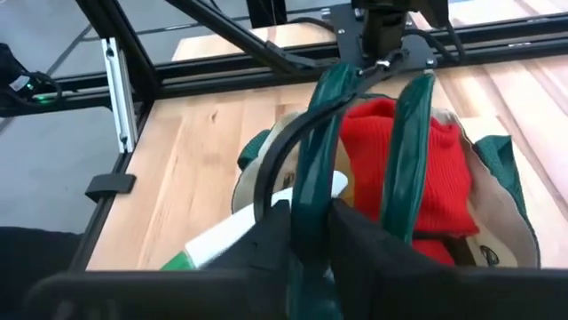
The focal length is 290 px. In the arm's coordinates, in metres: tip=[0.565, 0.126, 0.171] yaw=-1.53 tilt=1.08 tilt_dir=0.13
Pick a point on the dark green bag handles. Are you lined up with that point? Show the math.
Dark green bag handles: pixel (316, 132)
Going straight down, the gripper lands at: (309, 210)
Offset right in the picture ≈ 0.006 m
Offset up in the picture ≈ 0.018 m
Picture right, in the arm's axes = (cos(yaw), sin(yaw)) = (cos(-1.53), sin(-1.53)) = (0.041, -0.999)
Picture up, in the arm's axes = (-sin(yaw), cos(yaw)) = (0.999, 0.041)
Move = offset right · picture right + offset up · picture up = 0.006 · (0.041, -0.999) + 0.018 · (0.999, 0.041) = (0.018, -0.005) m
Goal = tip + move = (0.565, 0.126) + (0.018, -0.005) = (0.583, 0.121) m
Length of the move = √(0.018² + (-0.005)²) = 0.019 m
Lined up (within 0.02 m)? 0.019 < 0.02, so yes
